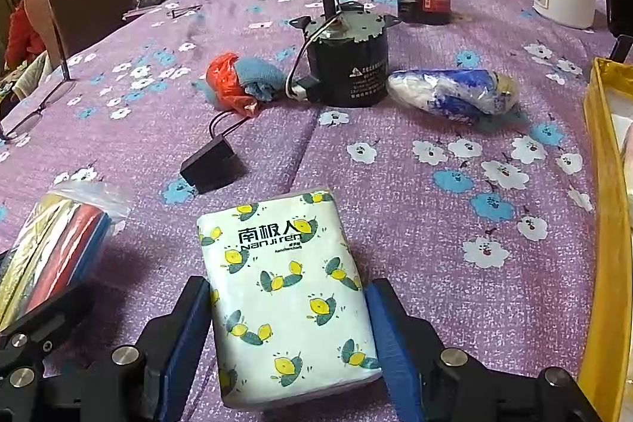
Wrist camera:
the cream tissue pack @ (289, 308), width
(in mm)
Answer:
49 mm
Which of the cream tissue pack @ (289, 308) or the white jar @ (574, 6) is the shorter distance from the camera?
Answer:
the cream tissue pack
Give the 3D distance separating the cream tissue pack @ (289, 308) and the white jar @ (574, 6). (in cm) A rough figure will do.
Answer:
45 cm
